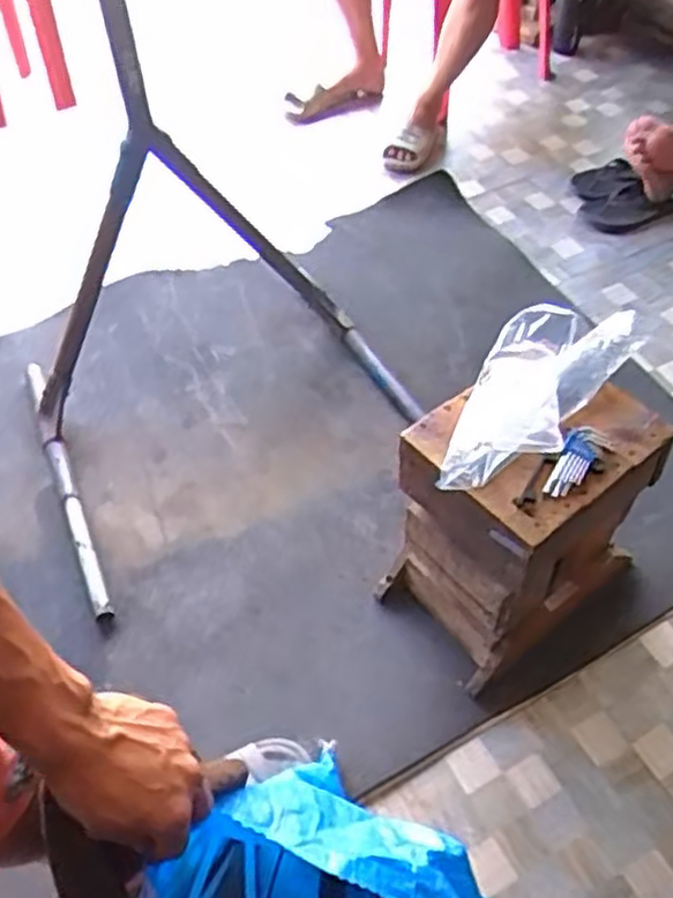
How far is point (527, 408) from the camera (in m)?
1.109
